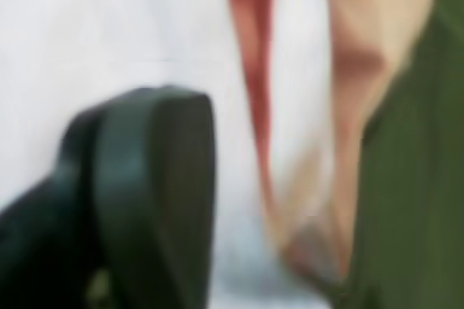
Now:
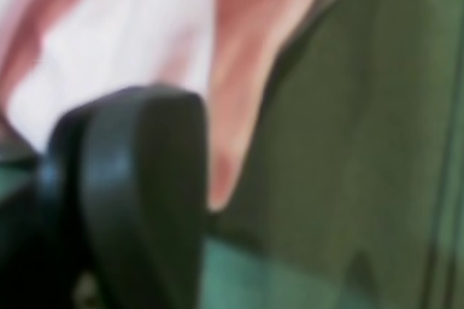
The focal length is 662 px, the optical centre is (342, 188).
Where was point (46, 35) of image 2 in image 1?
hidden
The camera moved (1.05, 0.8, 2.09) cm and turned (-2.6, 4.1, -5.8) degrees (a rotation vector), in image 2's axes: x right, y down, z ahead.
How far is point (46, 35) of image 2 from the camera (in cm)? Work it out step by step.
Same point in image 1: hidden, so can't triangulate
Estimated depth: about 14.5 cm
